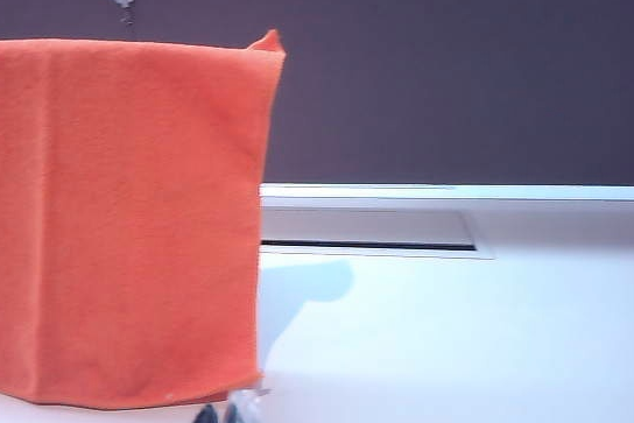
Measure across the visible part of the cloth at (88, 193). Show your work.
Actual size ≈ 23.8 cm
Edge pixels: (88, 406), (89, 41)
Size in pixels = √((89 − 88)² + (406 − 41)²) = 365 px
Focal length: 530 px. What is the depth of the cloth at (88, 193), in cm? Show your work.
Distance from the camera = focal length × actual size / size in pixels = 530 × 23.8 / 365 = 34.6 cm
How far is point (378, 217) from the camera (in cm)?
61.1
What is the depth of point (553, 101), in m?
0.58
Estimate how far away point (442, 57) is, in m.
0.58
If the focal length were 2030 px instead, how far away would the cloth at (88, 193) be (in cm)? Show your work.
Distance from the camera = focal length × actual size / size in pixels = 2030 × 23.8 / 365 = 132.4 cm
